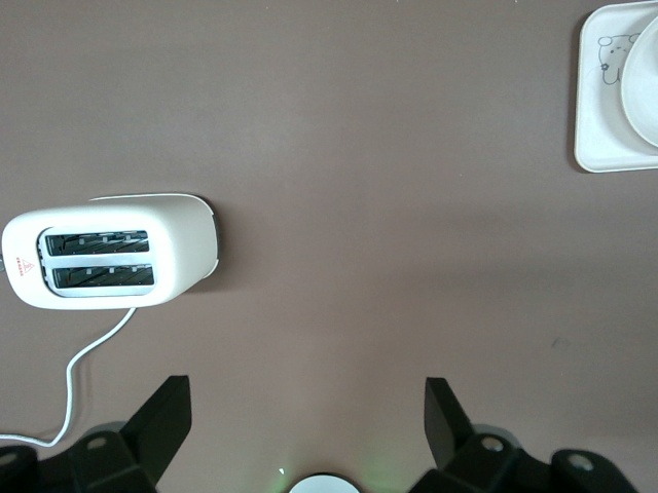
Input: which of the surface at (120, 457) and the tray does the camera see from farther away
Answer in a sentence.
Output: When the surface at (120, 457) and the tray are compared by camera distance, the farther is the tray.
